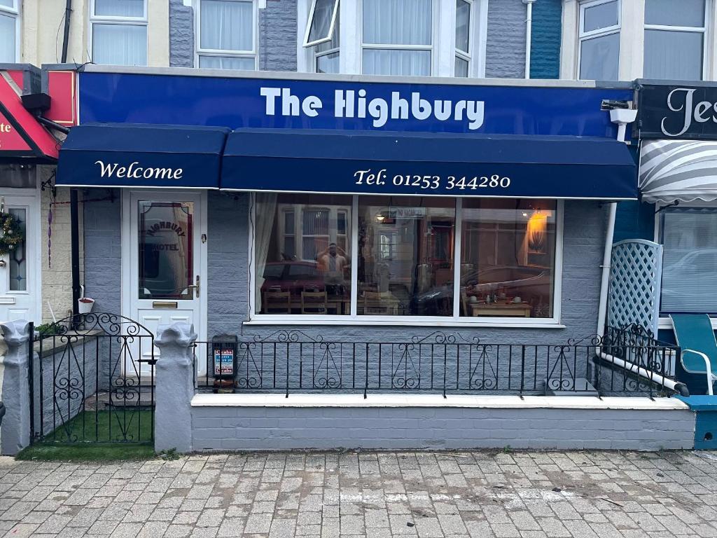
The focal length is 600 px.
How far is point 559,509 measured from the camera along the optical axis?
4484 mm

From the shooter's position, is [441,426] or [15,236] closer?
[441,426]

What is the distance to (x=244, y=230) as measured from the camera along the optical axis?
732 centimetres

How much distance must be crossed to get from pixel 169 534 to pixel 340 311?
388 centimetres

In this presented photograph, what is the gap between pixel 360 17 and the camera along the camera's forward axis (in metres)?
7.69

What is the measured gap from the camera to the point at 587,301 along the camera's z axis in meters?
7.51

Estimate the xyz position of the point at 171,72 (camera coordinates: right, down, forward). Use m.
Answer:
(-2.21, -2.32, 7.04)

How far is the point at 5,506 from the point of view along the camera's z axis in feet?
14.5

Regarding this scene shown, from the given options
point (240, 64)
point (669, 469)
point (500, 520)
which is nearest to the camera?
point (500, 520)

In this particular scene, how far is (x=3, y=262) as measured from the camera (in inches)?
288

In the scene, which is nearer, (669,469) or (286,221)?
(669,469)

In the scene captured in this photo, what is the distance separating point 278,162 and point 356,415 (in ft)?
9.46

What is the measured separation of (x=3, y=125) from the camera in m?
6.62

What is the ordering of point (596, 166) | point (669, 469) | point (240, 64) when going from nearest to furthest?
1. point (669, 469)
2. point (596, 166)
3. point (240, 64)

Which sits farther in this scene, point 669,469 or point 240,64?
point 240,64

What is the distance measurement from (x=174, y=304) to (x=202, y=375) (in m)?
0.95

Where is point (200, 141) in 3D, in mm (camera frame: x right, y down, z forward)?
(-1777, -1430, 6707)

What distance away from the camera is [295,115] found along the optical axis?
7.20 meters

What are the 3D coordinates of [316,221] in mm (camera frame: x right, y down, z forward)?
(-530, -601, 7578)

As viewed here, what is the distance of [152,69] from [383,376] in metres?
4.58

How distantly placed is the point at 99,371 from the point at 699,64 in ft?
28.9

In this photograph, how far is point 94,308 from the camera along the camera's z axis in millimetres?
7254

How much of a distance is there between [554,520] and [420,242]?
13.2 feet
